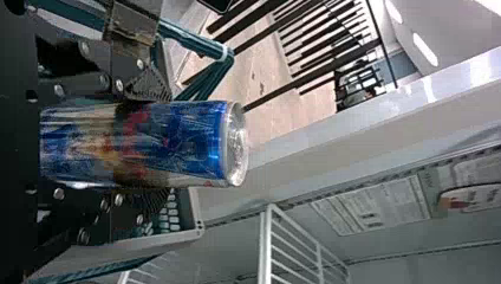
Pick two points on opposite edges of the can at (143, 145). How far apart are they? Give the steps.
Real span ~ 4.9 cm
Edges: (143, 103), (144, 186)
Span in pixels = sqrt((144 - 143)**2 + (186 - 103)**2) = 83 px
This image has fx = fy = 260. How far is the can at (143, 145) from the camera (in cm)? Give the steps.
Distance = focal length * real span / span in pixels = 260 * 4.9 / 83 = 15.3 cm
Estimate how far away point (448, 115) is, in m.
0.240
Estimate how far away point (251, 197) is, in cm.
36.4
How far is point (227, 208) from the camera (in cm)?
39.4
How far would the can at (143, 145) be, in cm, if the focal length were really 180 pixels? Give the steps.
Distance = focal length * real span / span in pixels = 180 * 4.9 / 83 = 10.6 cm
